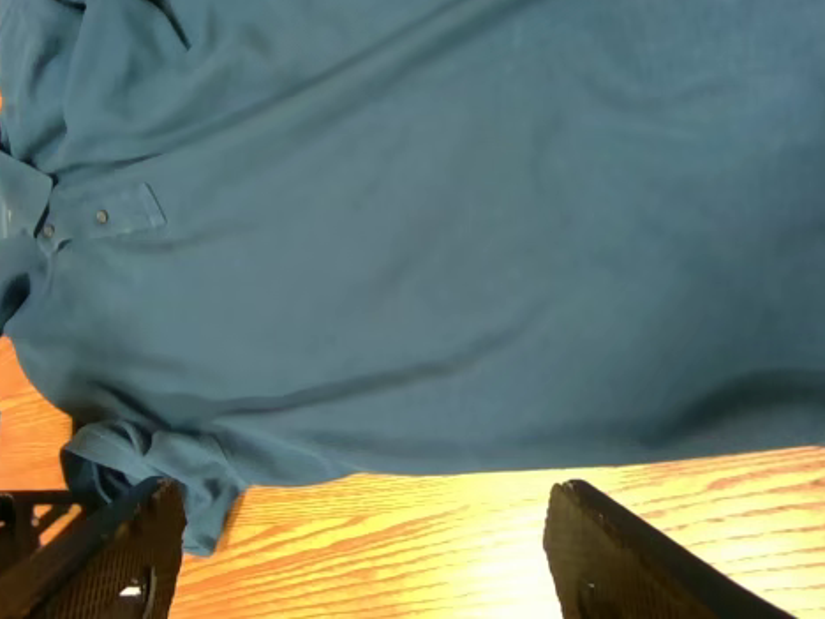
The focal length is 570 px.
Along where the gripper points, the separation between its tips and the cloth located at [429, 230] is twenty-seven centimetres.
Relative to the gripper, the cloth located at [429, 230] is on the right.
